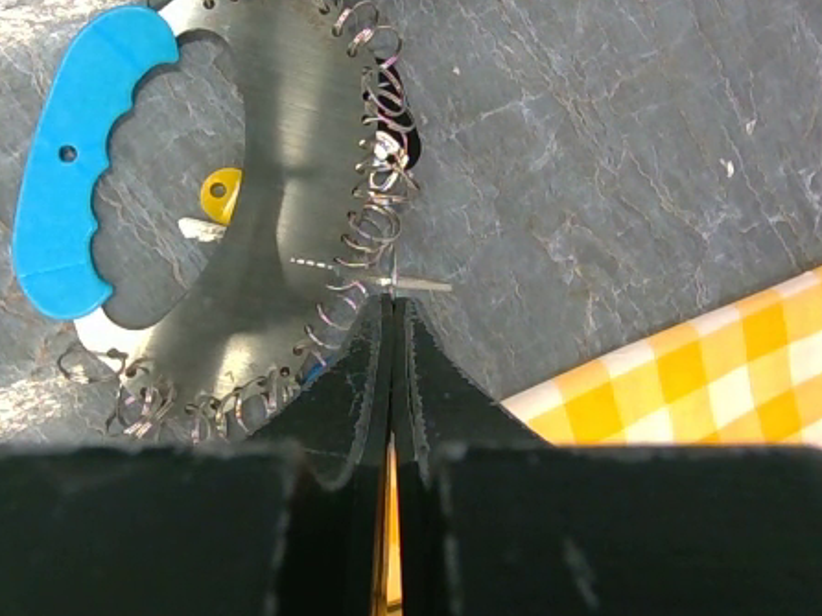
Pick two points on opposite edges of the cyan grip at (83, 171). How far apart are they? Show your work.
Actual size ≈ 11.6 cm
Endpoints: (43, 313), (130, 6)
Size in pixels = √((130 − 43)² + (313 − 6)²) = 319 px
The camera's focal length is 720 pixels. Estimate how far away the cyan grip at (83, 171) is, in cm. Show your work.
Distance = focal length × actual size ÷ size in pixels = 720 × 11.6 ÷ 319 = 26.2 cm
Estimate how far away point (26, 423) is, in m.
0.258
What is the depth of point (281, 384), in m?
0.288
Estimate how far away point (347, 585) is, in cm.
5.5
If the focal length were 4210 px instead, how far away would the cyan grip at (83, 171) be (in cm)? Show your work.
Distance = focal length × actual size ÷ size in pixels = 4210 × 11.6 ÷ 319 = 153.1 cm
